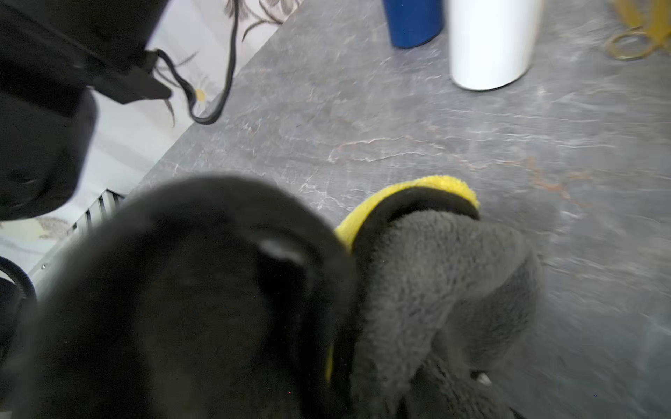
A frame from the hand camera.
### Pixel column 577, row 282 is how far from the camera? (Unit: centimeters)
13.3 cm

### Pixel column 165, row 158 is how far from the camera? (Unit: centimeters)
42.2 cm

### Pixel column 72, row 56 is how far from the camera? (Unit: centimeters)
9.4 cm

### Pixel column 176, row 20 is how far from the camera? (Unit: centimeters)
41.0 cm

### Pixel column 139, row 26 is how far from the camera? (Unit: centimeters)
10.6 cm

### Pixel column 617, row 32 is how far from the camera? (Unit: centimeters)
18.9 cm

